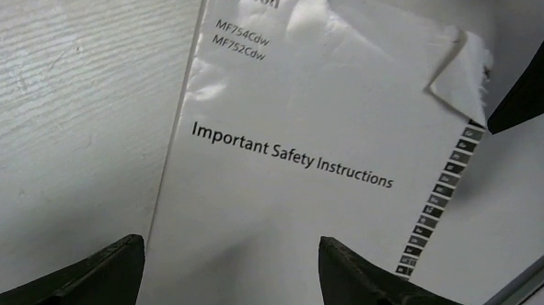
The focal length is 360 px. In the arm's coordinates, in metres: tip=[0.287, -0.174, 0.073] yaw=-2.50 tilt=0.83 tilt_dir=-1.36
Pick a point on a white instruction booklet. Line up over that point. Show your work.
White instruction booklet: pixel (332, 101)
Going straight down, the gripper lands at: (189, 219)
Error right in the image ≈ 0.087 m
Error up in the image ≈ 0.068 m
Image right, in the arm's axes = (cos(yaw), sin(yaw)) = (cos(-2.50), sin(-2.50)) = (-0.801, -0.598)
Image up, in the arm's axes = (-sin(yaw), cos(yaw)) = (0.598, -0.801)
Move = error right × image right + error up × image up = 0.087 × (-0.801, -0.598) + 0.068 × (0.598, -0.801) = (-0.029, -0.106) m
Goal = tip + move = (0.287, -0.174) + (-0.029, -0.106) = (0.258, -0.280) m
Length of the move = √((-0.029)² + (-0.106)²) = 0.110 m
Lined up before moving (within 0.02 m)? 0.110 ≥ 0.02, so no
